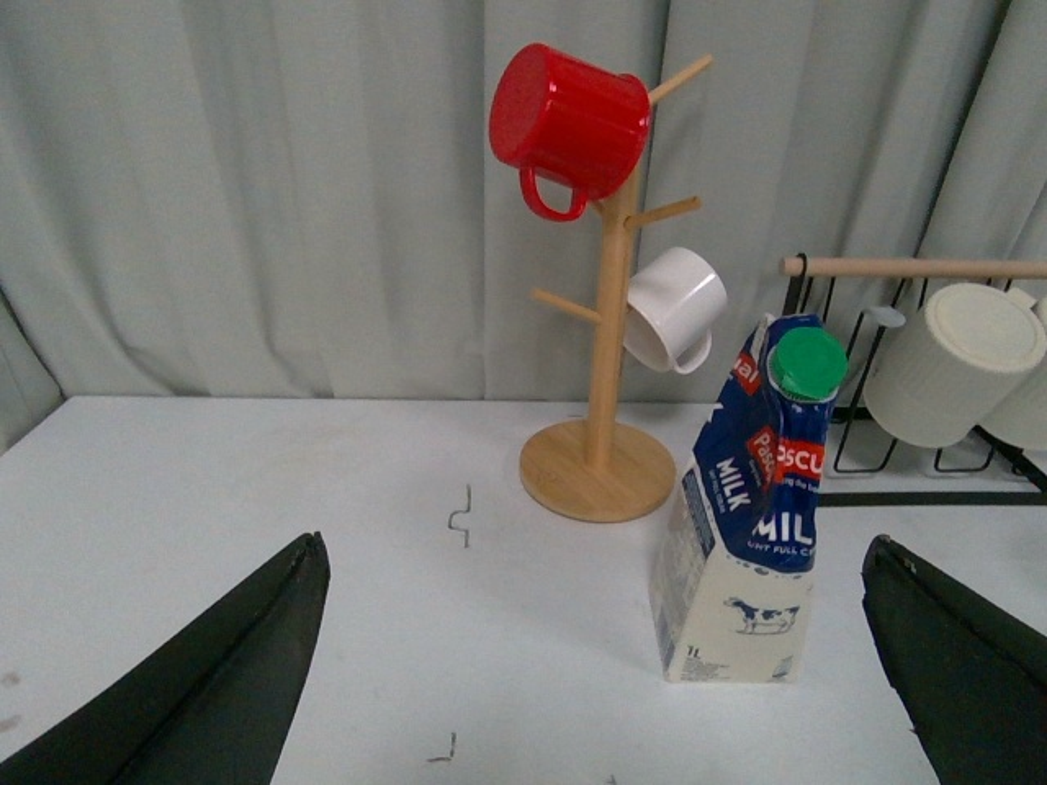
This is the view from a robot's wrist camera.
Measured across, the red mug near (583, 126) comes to 8.9 centimeters.
